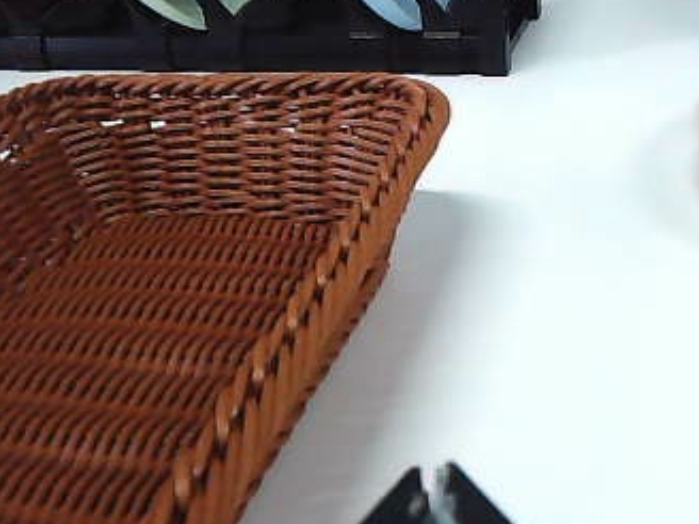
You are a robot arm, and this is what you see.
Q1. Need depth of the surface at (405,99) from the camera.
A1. Roughly 38.5 centimeters

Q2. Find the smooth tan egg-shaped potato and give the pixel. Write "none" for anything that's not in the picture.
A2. none

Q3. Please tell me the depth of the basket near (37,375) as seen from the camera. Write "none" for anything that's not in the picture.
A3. Roughly 33.9 centimeters

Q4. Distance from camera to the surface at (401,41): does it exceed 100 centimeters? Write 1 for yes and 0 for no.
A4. 0

